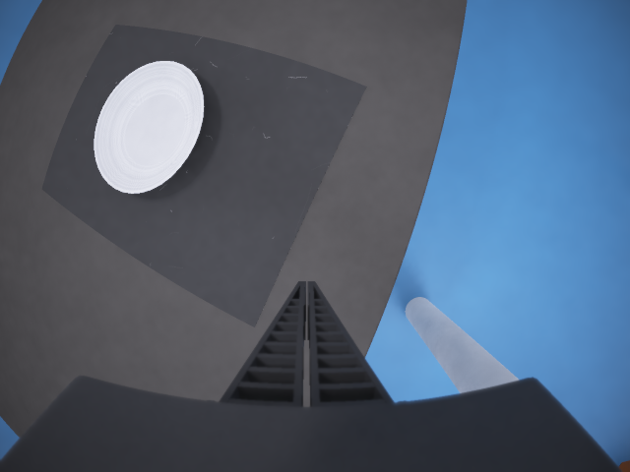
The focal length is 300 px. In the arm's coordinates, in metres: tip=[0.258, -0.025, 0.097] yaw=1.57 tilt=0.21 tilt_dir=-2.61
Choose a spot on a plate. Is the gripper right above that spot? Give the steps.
Plate: at (149, 126)
Where the gripper would land: (321, 265)
Offset right in the image ≈ -0.184 m
Offset up in the image ≈ 0.140 m
Image right, in the arm's axes = (cos(yaw), sin(yaw)) = (cos(1.57), sin(1.57)) = (0.001, 1.000)
Image up, in the arm's axes = (-sin(yaw), cos(yaw)) = (-1.000, 0.001)
Move = offset right × image right + offset up × image up = -0.184 × (0.001, 1.000) + 0.140 × (-1.000, 0.001) = (-0.140, -0.184) m
Goal = tip + move = (0.258, -0.025) + (-0.140, -0.184) = (0.118, -0.209) m
Length of the move = √((-0.140)² + (-0.184)²) = 0.231 m
Lined up (within 0.02 m)? 0.231 ≥ 0.02, so no
